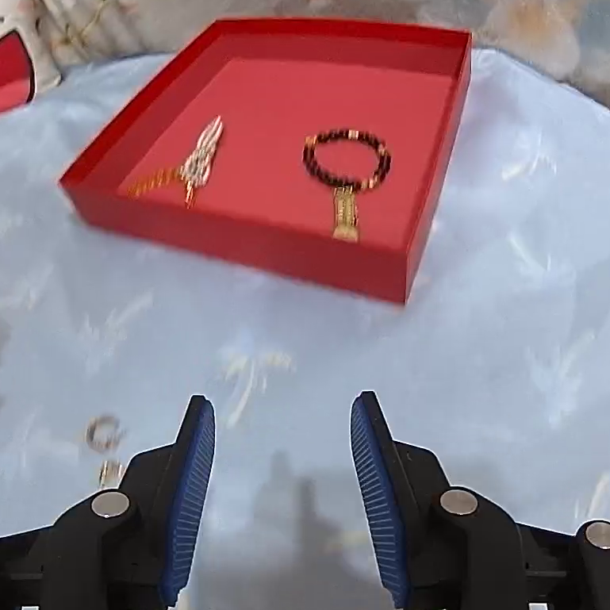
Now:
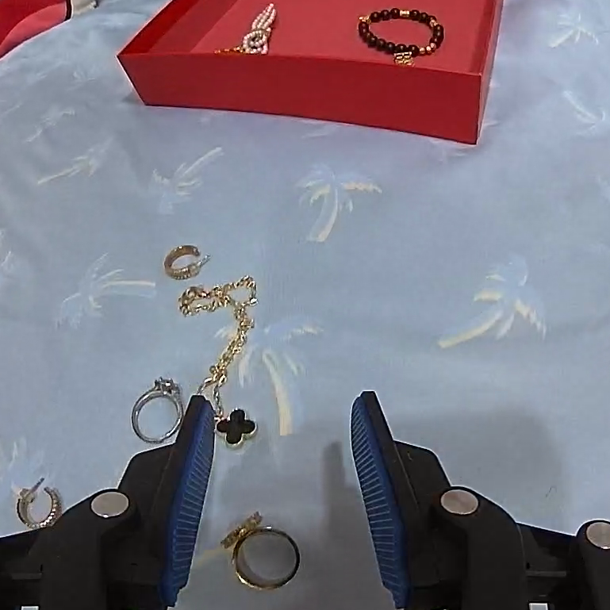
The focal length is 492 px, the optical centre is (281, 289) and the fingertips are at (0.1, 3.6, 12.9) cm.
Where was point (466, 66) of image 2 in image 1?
[403, 223]
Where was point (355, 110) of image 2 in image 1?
[287, 264]
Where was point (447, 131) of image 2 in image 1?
[378, 291]
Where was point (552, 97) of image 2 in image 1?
[496, 243]
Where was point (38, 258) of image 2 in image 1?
out of view
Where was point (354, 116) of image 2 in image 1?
[286, 268]
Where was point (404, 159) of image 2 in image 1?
[327, 328]
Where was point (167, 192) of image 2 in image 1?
[96, 345]
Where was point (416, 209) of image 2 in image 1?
[329, 392]
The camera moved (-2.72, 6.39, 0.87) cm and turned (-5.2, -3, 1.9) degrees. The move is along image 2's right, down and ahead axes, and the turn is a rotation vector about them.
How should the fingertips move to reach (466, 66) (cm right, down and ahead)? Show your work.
Match in image 1: (403, 223)
Lens distortion: too large to triangulate
Depth by eye ≈ 28.5 cm
Right of the camera ≈ 12.2 cm
Down from the camera ≈ -14.8 cm
Offset = (right, down, depth) − fingertips = (12.2, -14.8, 28.5) − (0.1, 3.6, 12.9) = (12.1, -18.4, 15.6) cm
Between the fingers? no
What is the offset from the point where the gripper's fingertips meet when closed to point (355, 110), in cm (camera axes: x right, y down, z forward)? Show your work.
Match in image 1: (287, 264)
Lens distortion: too large to triangulate
Depth by eye ≈ 26.6 cm
Right of the camera ≈ 4.2 cm
Down from the camera ≈ -10.2 cm
Offset = (right, down, depth) − fingertips = (4.2, -10.2, 26.6) − (0.1, 3.6, 12.9) = (4.1, -13.8, 13.7) cm
Between the fingers? no
